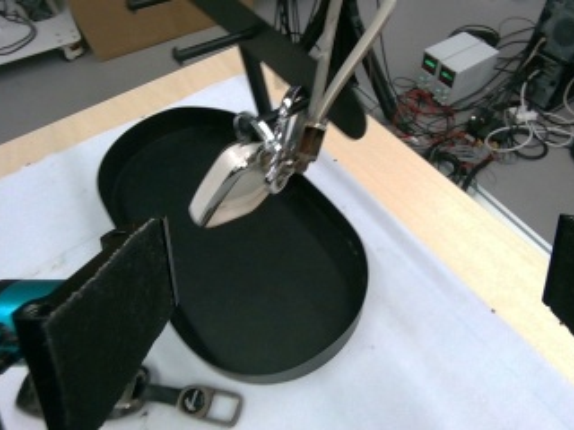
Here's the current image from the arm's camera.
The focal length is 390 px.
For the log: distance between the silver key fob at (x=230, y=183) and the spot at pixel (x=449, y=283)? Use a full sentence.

The vector from the silver key fob at (x=230, y=183) to the spot at pixel (x=449, y=283) has a length of 0.210 m.

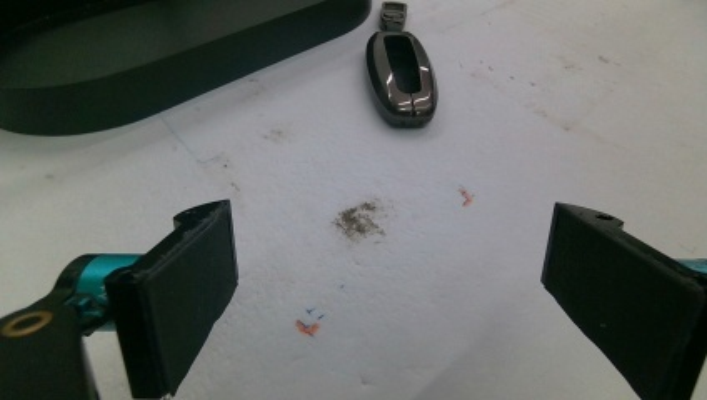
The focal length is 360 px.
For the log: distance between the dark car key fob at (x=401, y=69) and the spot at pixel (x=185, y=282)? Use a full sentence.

The vector from the dark car key fob at (x=401, y=69) to the spot at pixel (x=185, y=282) has a length of 0.191 m.

